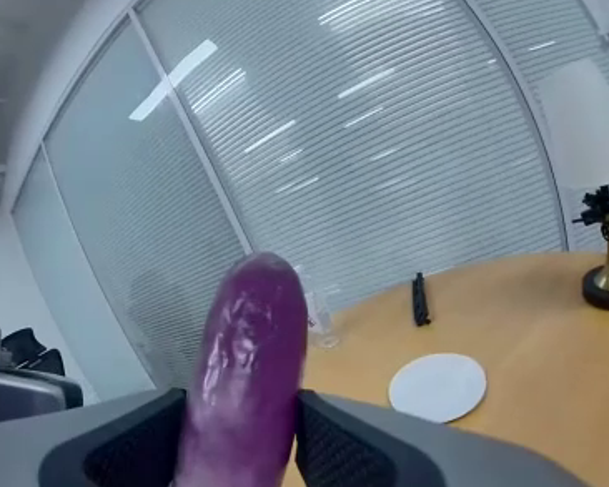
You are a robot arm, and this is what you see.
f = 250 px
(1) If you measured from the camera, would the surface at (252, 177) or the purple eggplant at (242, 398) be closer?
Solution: the purple eggplant at (242, 398)
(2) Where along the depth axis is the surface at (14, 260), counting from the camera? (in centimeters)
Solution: 137.1cm
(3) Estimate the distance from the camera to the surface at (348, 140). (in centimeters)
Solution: 80.5cm
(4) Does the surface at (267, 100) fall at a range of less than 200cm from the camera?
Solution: yep
